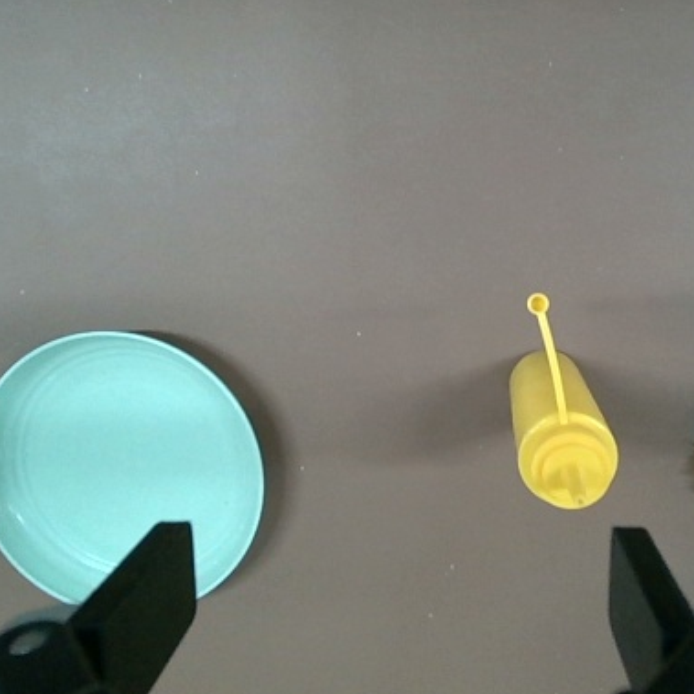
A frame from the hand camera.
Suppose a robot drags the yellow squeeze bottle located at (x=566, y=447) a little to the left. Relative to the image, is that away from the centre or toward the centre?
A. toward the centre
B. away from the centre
A.
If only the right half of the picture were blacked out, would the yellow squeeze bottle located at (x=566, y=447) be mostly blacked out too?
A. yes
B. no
A.
